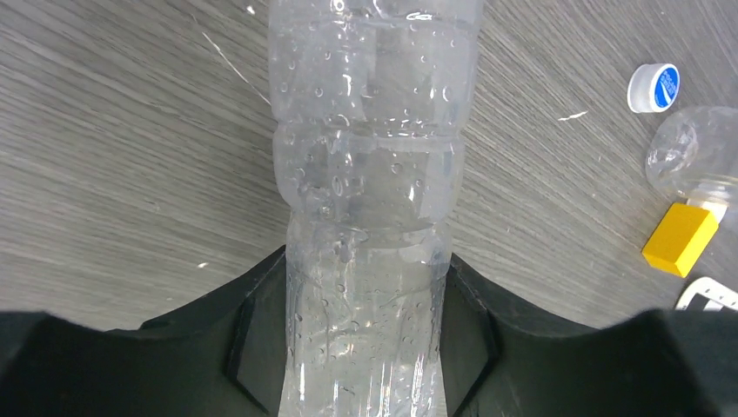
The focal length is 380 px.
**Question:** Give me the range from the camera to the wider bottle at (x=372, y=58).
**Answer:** 3.8 inches or so.

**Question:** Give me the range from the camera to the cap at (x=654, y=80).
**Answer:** 9.1 inches or so.

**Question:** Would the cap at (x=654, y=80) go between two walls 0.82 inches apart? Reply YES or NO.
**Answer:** NO

